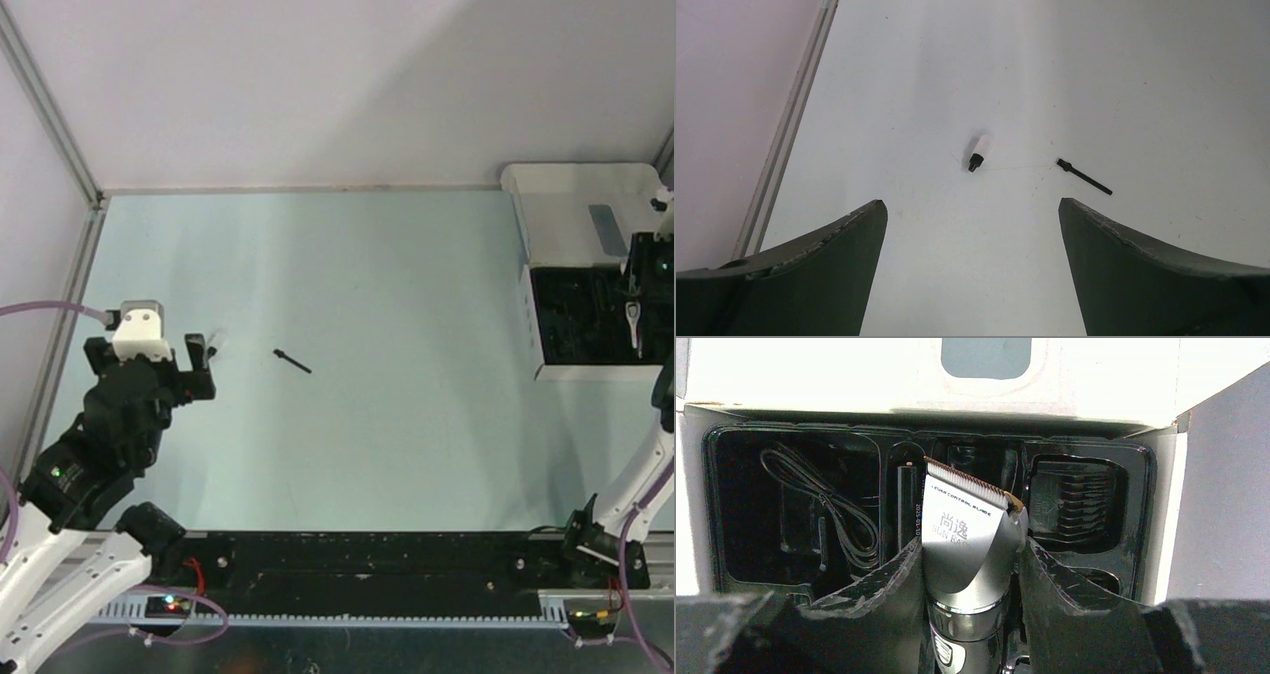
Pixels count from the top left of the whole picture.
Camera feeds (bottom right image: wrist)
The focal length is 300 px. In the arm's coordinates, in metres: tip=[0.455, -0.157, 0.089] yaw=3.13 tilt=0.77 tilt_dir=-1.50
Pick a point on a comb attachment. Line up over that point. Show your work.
Comb attachment: pixel (1075, 503)
Spot straight below the gripper: (974, 541)
Error right in the image ≈ 0.053 m
Error up in the image ≈ 0.018 m
Image right, in the arm's axes = (cos(yaw), sin(yaw)) = (cos(3.13), sin(3.13)) = (-1.000, 0.012)
Image up, in the arm's axes = (-sin(yaw), cos(yaw)) = (-0.012, -1.000)
Move = error right × image right + error up × image up = 0.053 × (-1.000, 0.012) + 0.018 × (-0.012, -1.000) = (-0.053, -0.017) m
Target = tip + move = (0.455, -0.157) + (-0.053, -0.017) = (0.402, -0.174) m
Distance to move = √((-0.053)² + (-0.017)²) = 0.056 m
Lined up to begin with (within 0.02 m)? 0.056 ≥ 0.02, so no
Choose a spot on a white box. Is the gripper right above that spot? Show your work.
White box: pixel (1163, 512)
Spot straight below the gripper: (974, 541)
Error right in the image ≈ 0.093 m
Error up in the image ≈ 0.015 m
Image right, in the arm's axes = (cos(yaw), sin(yaw)) = (cos(3.13), sin(3.13)) = (-1.000, 0.012)
Image up, in the arm's axes = (-sin(yaw), cos(yaw)) = (-0.012, -1.000)
Move = error right × image right + error up × image up = 0.093 × (-1.000, 0.012) + 0.015 × (-0.012, -1.000) = (-0.093, -0.014) m
Target = tip + move = (0.455, -0.157) + (-0.093, -0.014) = (0.362, -0.171) m
Distance to move = √((-0.093)² + (-0.014)²) = 0.094 m
Lined up (within 0.02 m)? 0.094 ≥ 0.02, so no
